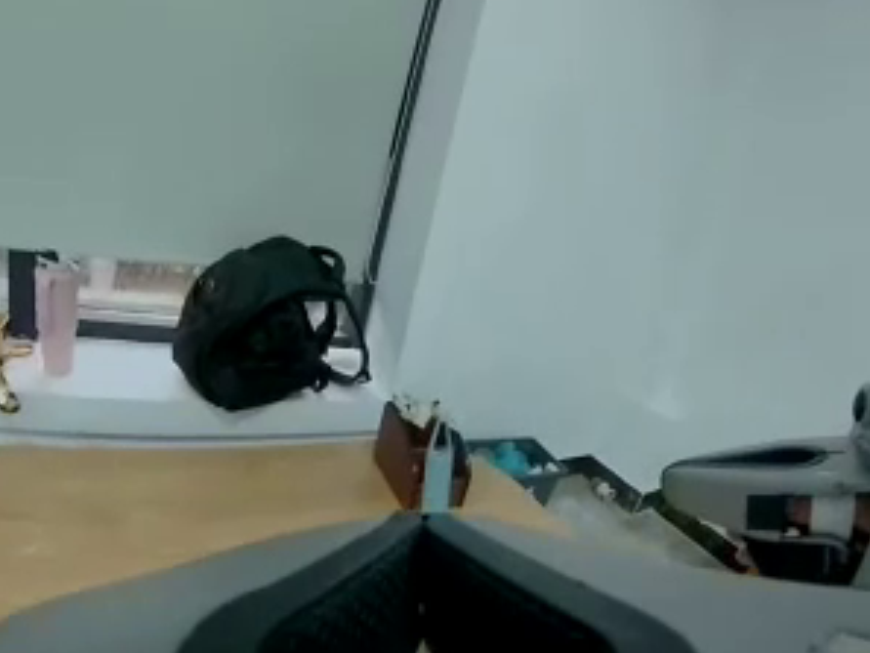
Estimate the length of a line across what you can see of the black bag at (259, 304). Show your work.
Actual size ~ 33.6 cm
Edges: (247, 250), (281, 398)
Size in pixels = sqrt((281 - 247)**2 + (398 - 250)**2) = 152 px
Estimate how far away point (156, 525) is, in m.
0.488
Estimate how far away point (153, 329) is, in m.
1.088
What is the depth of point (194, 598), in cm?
6.5
